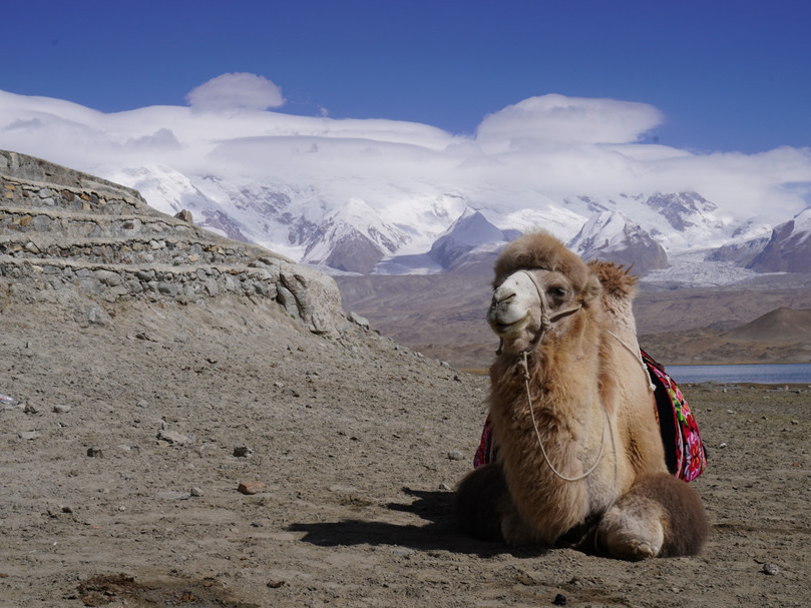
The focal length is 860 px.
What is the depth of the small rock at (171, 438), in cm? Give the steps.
Endpoints: (158, 431), (188, 443)
Physical span ≈ 32.9 cm
Apparent span = √((188 − 158)² + (443 − 431)²) = 32 px
Distance = focal length × physical span / apparent span = 860 × 32.9 / 32 = 884.2 cm
